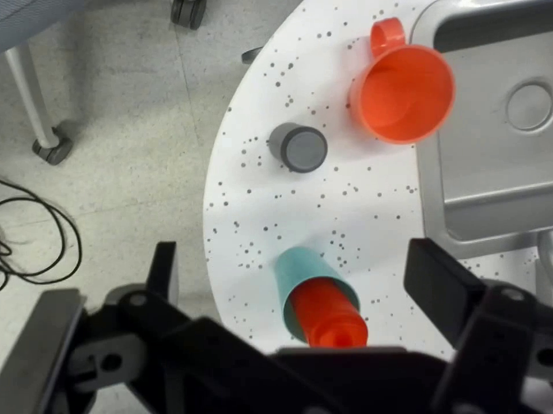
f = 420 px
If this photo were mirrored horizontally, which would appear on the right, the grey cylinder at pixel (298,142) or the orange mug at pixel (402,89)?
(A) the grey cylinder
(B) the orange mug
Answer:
(A)
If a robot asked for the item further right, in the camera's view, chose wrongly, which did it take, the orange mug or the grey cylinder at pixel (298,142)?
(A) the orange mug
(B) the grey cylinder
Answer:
(B)
